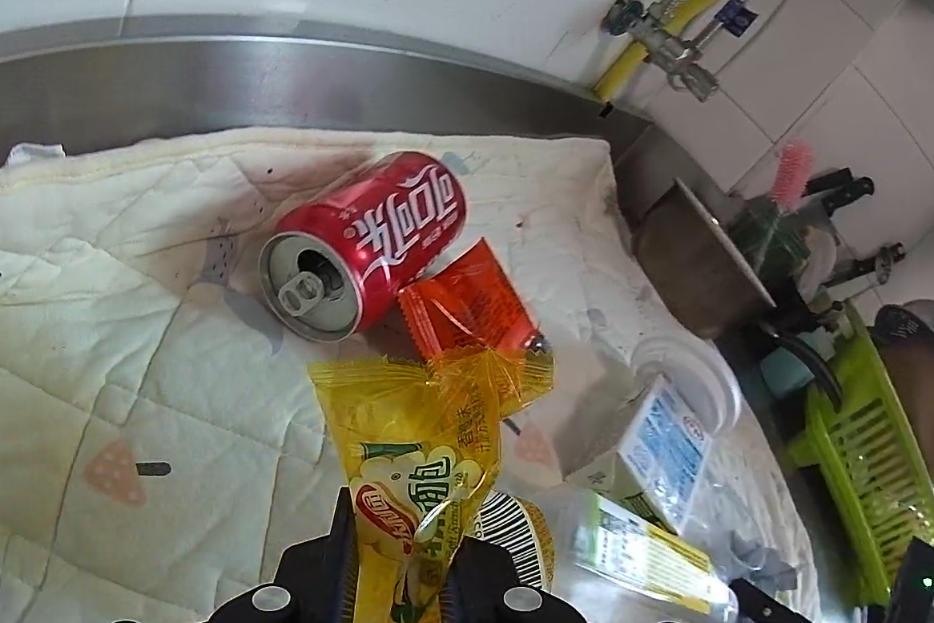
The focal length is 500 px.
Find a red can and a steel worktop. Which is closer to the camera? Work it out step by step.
Red can: pixel (373, 241), depth ≈ 19.7 cm
Steel worktop: pixel (232, 76), depth ≈ 17.2 cm
Compare the depths: 17.2 < 19.7
Closer to the camera: steel worktop
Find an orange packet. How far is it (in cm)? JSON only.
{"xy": [464, 306], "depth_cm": 23.6}
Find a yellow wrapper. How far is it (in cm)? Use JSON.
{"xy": [421, 454], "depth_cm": 10.4}
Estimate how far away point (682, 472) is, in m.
0.25
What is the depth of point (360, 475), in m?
0.10
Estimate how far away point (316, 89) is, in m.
0.21
